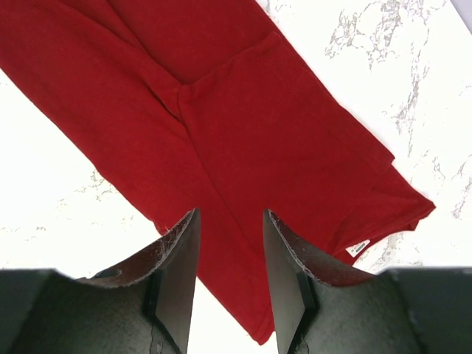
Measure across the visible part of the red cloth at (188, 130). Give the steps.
Actual size ≈ 20.8 cm
Edges: (122, 193), (285, 40)
Size in the image = √((285 - 122)² + (193 - 40)²) = 224 px
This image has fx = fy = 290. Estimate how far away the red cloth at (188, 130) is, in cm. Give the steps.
Distance from the camera = focal length · actual size / size in the image = 290 · 20.8 / 224 = 26.9 cm
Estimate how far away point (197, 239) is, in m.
0.136
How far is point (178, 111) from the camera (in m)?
0.263
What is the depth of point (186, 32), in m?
0.256
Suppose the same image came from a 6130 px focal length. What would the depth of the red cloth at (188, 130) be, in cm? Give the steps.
Distance from the camera = focal length · actual size / size in the image = 6130 · 20.8 / 224 = 569.2 cm
